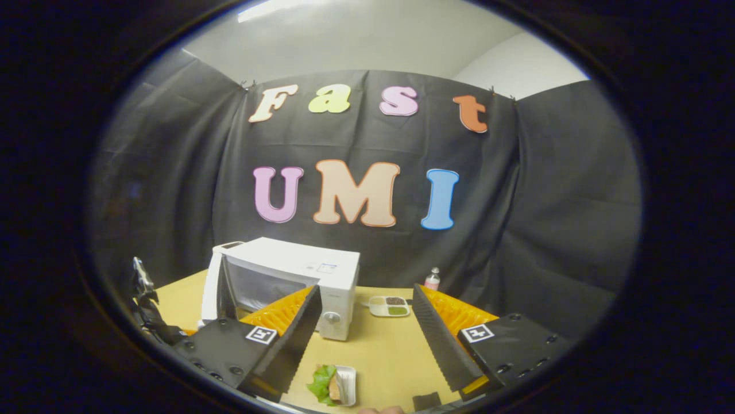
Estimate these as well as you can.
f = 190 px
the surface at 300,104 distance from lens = 0.776m
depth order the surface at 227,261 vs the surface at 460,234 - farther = the surface at 460,234
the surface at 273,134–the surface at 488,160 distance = 1.105m
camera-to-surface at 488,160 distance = 0.736m
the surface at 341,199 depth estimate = 0.796m
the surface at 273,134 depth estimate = 0.787m
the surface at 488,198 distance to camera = 0.740m
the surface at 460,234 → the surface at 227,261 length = 0.935m
